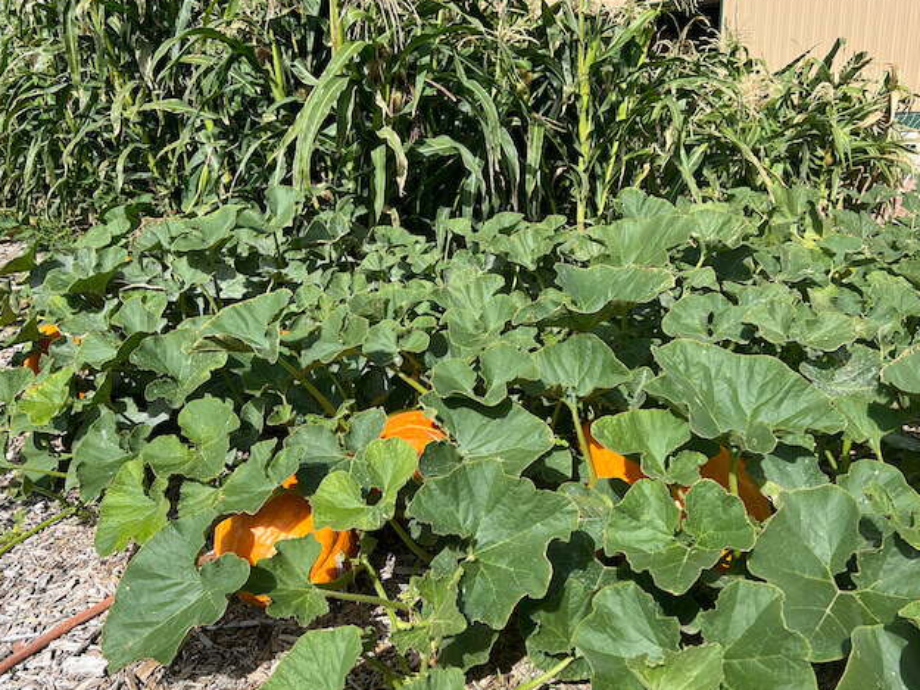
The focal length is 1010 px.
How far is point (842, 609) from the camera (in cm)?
141.5
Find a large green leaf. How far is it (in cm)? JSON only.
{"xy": [826, 558], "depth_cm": 144.9}
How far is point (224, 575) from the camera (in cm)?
153.3
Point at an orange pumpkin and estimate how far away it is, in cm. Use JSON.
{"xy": [707, 471], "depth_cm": 190.0}
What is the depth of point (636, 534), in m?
1.52
